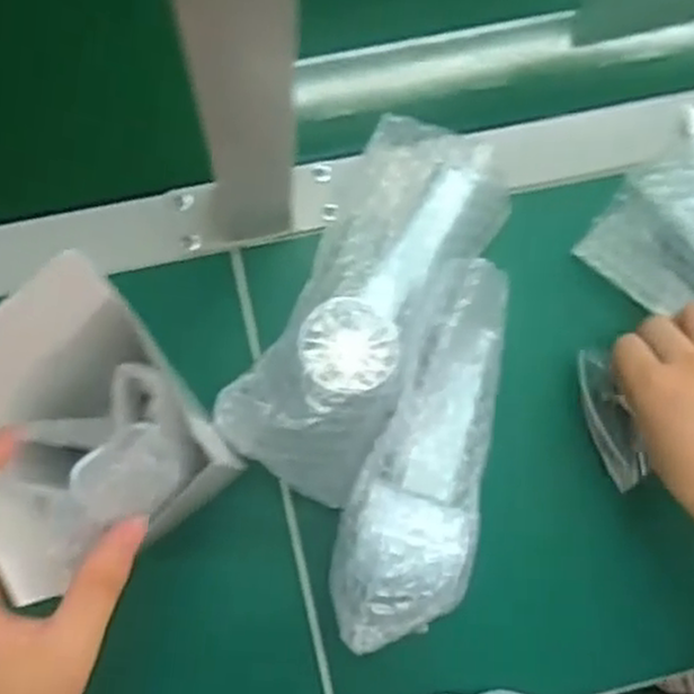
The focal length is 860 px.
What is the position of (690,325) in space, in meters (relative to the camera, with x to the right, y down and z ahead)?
(0.184, -0.012, 0.465)

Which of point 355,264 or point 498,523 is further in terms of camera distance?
point 498,523

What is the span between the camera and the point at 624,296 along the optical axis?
50.3 cm

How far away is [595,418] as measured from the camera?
50.4 cm

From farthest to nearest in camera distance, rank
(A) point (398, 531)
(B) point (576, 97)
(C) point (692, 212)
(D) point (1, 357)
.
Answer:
(B) point (576, 97) > (C) point (692, 212) > (A) point (398, 531) > (D) point (1, 357)

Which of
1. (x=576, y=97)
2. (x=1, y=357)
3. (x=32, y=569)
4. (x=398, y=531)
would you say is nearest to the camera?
(x=1, y=357)

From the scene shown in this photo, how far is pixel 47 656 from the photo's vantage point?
289 mm

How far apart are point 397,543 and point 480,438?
78mm

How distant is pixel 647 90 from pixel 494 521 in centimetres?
28.2

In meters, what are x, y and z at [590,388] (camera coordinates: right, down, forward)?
(0.143, 0.024, 0.507)

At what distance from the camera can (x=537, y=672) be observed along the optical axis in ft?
1.616

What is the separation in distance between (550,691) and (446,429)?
6.78 inches

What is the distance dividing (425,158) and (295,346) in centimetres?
12.9

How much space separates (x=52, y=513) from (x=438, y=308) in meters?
0.215

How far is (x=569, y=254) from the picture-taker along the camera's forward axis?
0.510 metres

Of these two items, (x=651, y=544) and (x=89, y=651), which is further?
(x=651, y=544)

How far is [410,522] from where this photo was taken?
0.434 meters

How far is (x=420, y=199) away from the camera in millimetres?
472

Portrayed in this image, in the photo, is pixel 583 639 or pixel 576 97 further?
pixel 576 97

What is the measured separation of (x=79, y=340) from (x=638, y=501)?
13.23 inches

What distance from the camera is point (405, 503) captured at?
0.433 metres

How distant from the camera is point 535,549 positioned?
50.7 centimetres

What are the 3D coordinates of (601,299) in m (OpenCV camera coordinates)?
(0.149, -0.028, 0.507)
